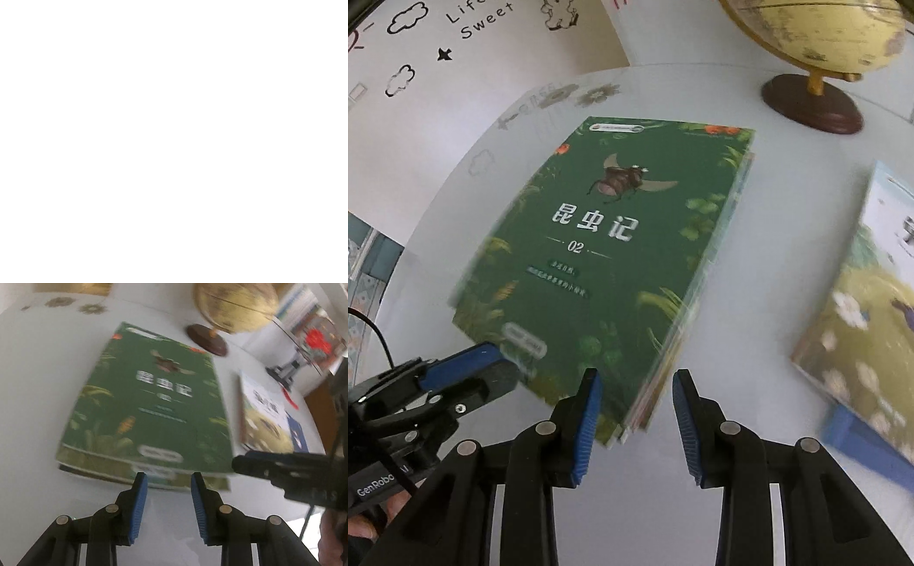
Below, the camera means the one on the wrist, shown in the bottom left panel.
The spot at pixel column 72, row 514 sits 4.7 inches from the camera.
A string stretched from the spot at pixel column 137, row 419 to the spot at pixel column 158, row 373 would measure 3.0 inches.
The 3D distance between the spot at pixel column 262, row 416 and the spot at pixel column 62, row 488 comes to 14.1 inches.
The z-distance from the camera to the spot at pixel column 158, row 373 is 7.8 inches.
